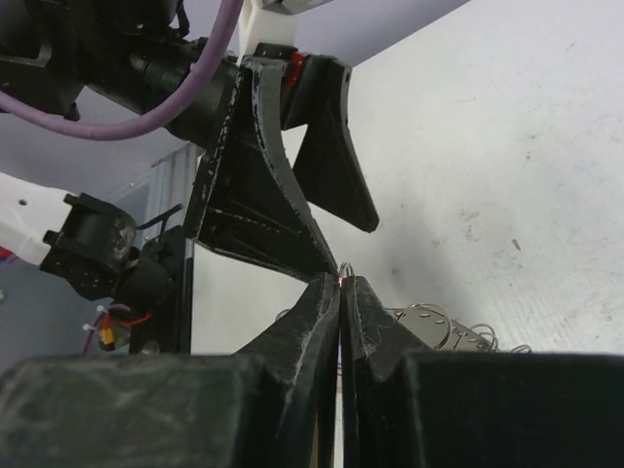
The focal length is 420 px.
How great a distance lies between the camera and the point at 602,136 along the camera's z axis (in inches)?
14.22

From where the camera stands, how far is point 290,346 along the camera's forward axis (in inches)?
3.33

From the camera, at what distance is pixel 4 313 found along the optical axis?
28.60 inches

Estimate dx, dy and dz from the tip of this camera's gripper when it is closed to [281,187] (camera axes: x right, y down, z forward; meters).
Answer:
(-0.025, -0.041, 0.064)

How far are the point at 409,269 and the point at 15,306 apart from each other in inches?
26.15

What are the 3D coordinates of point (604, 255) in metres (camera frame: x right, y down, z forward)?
(0.225, 0.017, 0.306)

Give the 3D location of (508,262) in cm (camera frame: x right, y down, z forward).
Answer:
(16.5, 2.4, 34.3)

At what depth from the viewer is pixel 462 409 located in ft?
0.10

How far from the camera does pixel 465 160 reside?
0.42 meters

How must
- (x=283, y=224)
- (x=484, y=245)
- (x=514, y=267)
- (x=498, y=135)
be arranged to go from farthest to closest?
(x=498, y=135) > (x=484, y=245) > (x=514, y=267) > (x=283, y=224)

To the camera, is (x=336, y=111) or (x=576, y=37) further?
(x=576, y=37)

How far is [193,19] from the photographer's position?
599 mm

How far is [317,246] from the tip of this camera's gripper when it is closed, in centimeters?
7.8

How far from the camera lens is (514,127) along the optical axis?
41.8 centimetres

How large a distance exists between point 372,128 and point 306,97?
10.31 inches

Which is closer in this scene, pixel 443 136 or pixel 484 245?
pixel 484 245

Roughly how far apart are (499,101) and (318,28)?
31.0 cm

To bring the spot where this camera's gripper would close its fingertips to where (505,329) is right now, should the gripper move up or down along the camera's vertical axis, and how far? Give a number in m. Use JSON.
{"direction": "down", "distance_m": 0.056}

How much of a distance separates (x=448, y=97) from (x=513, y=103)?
80 millimetres

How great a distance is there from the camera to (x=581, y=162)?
0.36 metres

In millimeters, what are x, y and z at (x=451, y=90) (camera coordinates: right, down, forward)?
(169, -173, 496)

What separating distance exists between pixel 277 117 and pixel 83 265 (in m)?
0.33

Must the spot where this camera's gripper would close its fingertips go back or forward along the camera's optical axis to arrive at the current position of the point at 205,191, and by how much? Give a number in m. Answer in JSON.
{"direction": "forward", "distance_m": 0.069}

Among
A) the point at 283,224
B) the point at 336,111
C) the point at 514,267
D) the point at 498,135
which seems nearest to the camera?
the point at 283,224

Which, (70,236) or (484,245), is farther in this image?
(70,236)

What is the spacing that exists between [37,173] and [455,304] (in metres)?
0.73

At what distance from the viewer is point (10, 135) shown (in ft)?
2.30
